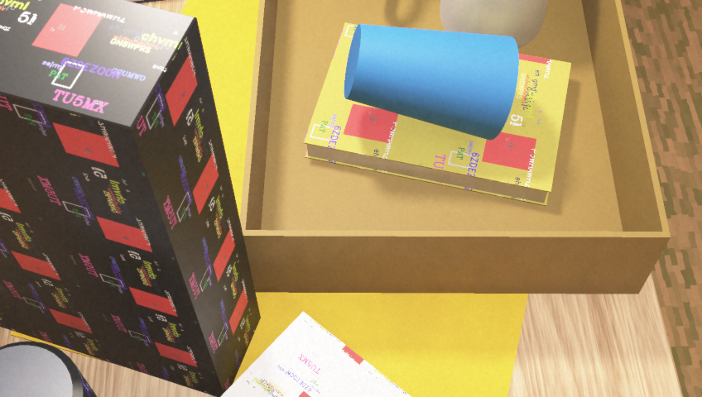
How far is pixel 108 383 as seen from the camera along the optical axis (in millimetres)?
577

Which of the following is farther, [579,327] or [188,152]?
[579,327]

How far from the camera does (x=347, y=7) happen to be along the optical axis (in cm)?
74.9

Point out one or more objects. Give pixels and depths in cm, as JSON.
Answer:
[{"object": "cup", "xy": [435, 76], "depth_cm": 59.2}]

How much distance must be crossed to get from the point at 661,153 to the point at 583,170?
2.830 ft

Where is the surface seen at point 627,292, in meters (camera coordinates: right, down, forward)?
(0.185, 0.063, 0.604)

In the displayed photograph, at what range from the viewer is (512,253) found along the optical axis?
1.843 feet

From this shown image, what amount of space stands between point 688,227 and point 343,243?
97.3 centimetres

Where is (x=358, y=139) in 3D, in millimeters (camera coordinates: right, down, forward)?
(6, -43, 652)

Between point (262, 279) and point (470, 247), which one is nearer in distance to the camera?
point (470, 247)

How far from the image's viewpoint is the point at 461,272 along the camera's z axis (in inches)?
22.96

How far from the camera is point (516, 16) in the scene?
0.69 m

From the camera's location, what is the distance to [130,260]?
0.43m

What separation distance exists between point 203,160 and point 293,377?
0.18 metres

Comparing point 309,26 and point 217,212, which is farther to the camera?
point 309,26

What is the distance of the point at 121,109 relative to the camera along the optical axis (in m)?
0.34

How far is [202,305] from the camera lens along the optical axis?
0.47 metres

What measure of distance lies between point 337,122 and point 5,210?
0.922ft
